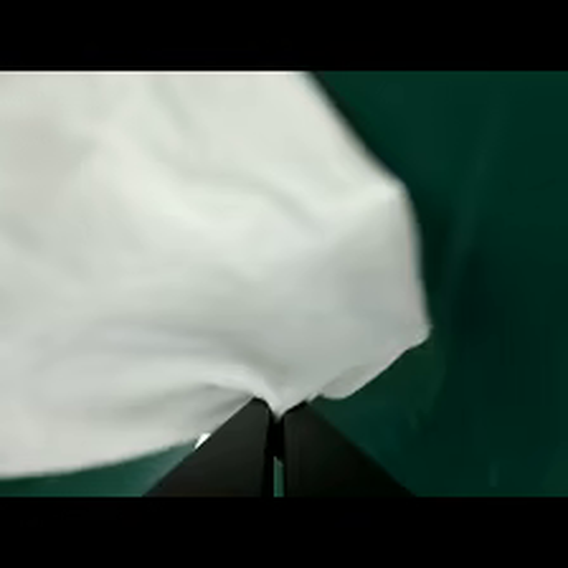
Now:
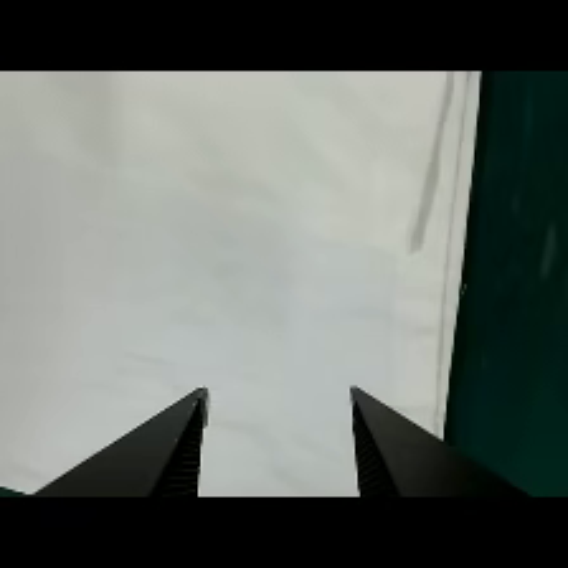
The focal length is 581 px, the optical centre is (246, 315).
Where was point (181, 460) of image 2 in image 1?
on the gripper
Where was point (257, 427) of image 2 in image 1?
hidden
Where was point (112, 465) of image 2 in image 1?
on the gripper
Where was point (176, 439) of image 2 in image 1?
on the gripper
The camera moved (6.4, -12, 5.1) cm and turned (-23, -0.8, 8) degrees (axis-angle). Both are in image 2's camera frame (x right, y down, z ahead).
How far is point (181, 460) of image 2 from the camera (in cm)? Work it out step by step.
Same point in image 1: it moves with the camera, so can't triangulate
Estimated depth ≈ 14.0 cm
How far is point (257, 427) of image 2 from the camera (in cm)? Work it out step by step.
Same point in image 1: hidden, so can't triangulate
Estimated depth ≈ 33.1 cm
